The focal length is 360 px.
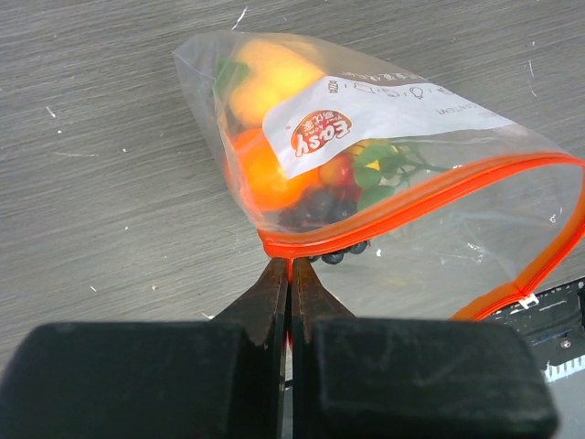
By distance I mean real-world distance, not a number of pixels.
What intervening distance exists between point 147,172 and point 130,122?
0.155 ft

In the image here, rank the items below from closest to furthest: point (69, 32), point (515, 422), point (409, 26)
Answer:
1. point (515, 422)
2. point (69, 32)
3. point (409, 26)

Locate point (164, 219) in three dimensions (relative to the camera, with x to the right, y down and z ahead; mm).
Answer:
(-123, -1, 345)

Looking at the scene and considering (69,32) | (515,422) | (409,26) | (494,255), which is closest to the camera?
(515,422)

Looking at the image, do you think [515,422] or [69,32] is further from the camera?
[69,32]

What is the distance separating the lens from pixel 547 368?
46.4cm

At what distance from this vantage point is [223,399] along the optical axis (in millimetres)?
34

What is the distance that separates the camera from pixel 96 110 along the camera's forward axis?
0.317 metres

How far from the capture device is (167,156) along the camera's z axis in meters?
0.335

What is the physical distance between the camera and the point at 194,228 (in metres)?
0.352

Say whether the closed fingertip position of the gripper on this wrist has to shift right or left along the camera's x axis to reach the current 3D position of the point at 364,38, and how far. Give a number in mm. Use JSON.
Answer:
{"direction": "right", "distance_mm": 72}

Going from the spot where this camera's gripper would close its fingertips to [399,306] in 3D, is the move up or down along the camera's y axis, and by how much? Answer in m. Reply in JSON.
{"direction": "down", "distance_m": 0.081}

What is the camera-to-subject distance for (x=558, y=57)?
0.385 m

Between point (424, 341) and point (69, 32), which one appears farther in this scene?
point (69, 32)

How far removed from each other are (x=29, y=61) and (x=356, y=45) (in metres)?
0.290

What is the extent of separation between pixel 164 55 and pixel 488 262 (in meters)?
0.412

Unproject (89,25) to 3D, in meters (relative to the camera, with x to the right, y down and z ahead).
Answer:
(-0.174, -0.168, 0.303)

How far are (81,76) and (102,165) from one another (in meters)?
0.078

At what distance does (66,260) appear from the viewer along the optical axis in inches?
13.25

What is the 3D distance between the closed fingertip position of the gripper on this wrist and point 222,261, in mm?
225

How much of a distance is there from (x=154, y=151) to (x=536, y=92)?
406 mm

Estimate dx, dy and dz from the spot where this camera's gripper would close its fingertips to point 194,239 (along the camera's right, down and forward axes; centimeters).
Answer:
(-9.5, 0.1, 20.4)

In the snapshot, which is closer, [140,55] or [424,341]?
[424,341]

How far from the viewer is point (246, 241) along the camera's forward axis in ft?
1.193

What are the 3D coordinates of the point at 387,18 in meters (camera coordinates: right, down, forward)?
(0.092, -0.197, 0.346)

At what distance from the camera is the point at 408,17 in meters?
0.349

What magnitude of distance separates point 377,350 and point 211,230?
1.096 feet
